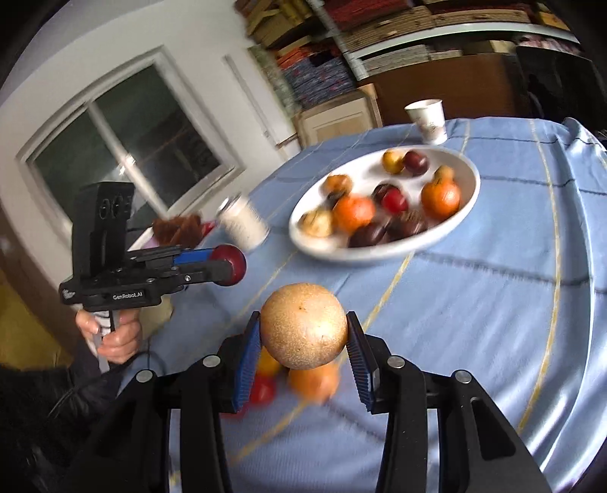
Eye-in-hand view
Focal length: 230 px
Input: Estimate, in the real 3D scene, the distance from the point at [420, 127] to the point at [234, 439].
Output: I'd say 0.551 metres.
Input: Does the camera see the point at [458, 184] from a shorter distance than the point at [420, 127]? Write 1 for yes and 0 for no.
Output: 1
Input: Estimate how far the point at [311, 65] lies from the point at [261, 387] in the physical scene.
Output: The distance is about 1.768 metres.
Input: Find the distance between the point at [261, 387] and the camera.
Output: Around 0.171 metres.
Input: The point at [311, 65] and the point at [267, 444]: which of them is farther from the lens?
Output: The point at [311, 65] is more distant.
Input: Which lies at a shorter distance from the camera: the point at [333, 291] or the point at [234, 439]?
Output: The point at [234, 439] is closest.
Input: Tell me how far it is between the point at [458, 184] and the point at [333, 291].
Output: Approximately 0.206 metres.
